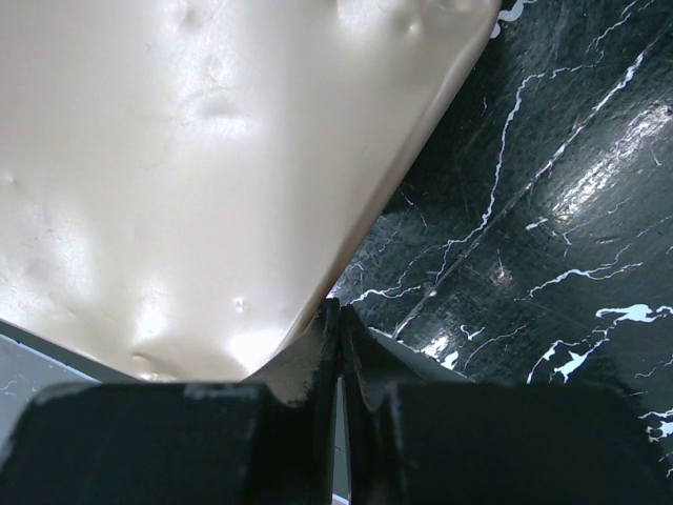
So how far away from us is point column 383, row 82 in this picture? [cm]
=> approx. 10.9 centimetres
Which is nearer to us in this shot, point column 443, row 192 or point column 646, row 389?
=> point column 443, row 192
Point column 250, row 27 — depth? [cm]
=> approx. 10.8 centimetres
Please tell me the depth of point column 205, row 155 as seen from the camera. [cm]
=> approx. 12.0 centimetres
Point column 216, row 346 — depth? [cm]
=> approx. 14.2 centimetres
